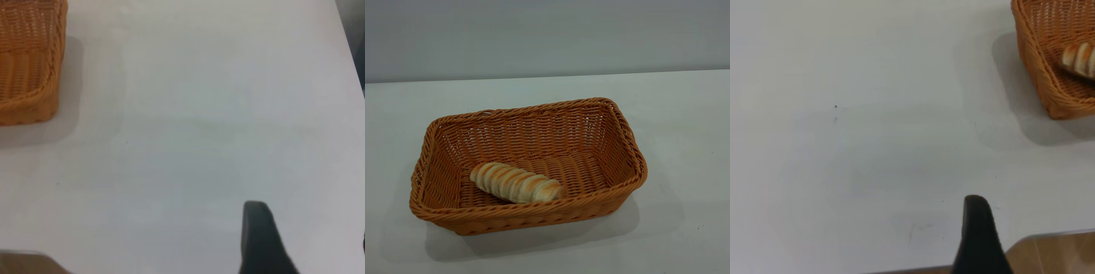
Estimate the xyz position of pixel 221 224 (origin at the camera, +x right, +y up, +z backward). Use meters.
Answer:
(0.052, -0.104, -0.429)

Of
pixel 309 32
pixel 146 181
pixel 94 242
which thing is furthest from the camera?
pixel 309 32

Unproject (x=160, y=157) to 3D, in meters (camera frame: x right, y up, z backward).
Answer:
(-0.026, -0.025, -0.471)

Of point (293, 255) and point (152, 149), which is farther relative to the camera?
point (152, 149)

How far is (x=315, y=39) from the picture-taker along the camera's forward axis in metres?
0.591

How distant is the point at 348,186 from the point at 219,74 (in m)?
0.246

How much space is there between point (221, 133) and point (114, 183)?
163 millimetres

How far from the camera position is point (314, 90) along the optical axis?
53.8 centimetres

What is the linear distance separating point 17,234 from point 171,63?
0.327m

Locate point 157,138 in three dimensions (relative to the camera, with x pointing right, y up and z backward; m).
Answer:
(-0.031, 0.002, -0.485)

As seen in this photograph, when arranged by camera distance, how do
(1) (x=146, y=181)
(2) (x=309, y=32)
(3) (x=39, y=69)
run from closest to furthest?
(1) (x=146, y=181), (3) (x=39, y=69), (2) (x=309, y=32)

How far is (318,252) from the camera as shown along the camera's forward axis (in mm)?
417

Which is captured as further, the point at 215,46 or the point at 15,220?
the point at 215,46

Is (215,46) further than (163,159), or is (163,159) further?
(215,46)

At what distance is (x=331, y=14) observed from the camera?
623 mm

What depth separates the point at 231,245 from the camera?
417mm

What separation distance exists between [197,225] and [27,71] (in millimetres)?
338

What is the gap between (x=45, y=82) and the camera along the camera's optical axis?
16.13 inches

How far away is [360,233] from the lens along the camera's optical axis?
43.0cm

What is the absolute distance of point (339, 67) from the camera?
562 millimetres

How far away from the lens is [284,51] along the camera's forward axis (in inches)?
22.67

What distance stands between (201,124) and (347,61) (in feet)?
0.895

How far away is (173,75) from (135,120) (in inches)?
3.96
